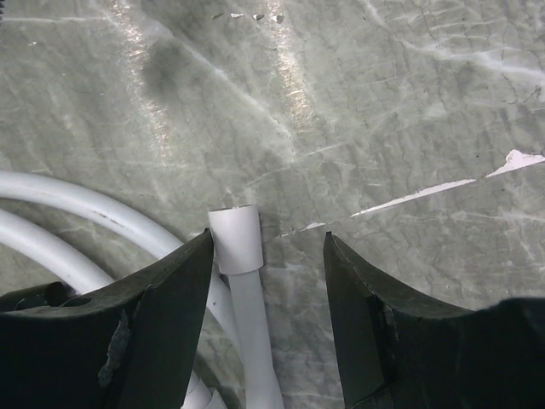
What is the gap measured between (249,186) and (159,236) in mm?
51

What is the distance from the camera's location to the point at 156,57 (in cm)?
16.2

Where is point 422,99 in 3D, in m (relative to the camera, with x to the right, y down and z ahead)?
(0.070, -0.050, 0.162)

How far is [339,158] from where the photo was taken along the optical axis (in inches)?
6.55

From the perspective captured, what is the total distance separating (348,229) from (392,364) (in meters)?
0.11

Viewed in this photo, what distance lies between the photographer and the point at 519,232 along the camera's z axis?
17.0cm

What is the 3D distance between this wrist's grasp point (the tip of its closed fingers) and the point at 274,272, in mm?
31

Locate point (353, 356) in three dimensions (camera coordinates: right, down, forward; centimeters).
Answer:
(2.1, 4.2, 9.2)

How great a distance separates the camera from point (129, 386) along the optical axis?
0.07 meters

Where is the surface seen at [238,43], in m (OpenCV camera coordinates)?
(-0.020, -0.076, 0.160)

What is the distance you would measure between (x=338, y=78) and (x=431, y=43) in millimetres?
47

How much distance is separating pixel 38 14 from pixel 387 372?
208 mm

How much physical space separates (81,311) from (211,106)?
119mm

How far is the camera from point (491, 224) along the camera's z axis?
16.9 cm

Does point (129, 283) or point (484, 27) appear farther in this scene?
point (484, 27)

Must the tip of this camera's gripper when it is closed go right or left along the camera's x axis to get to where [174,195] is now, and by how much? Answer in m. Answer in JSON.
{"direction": "left", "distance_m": 0.048}

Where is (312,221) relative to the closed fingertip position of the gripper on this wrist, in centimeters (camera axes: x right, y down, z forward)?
(2.3, -0.9, 2.1)

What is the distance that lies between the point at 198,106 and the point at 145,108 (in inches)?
1.06

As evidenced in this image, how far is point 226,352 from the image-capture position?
181 mm

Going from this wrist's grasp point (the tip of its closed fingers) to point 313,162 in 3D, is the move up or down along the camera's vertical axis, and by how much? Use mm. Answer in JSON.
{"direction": "up", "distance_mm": 39}

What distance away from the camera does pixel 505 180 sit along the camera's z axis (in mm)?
166

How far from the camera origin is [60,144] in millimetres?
168

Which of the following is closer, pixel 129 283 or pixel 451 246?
pixel 129 283

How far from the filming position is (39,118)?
0.545 ft
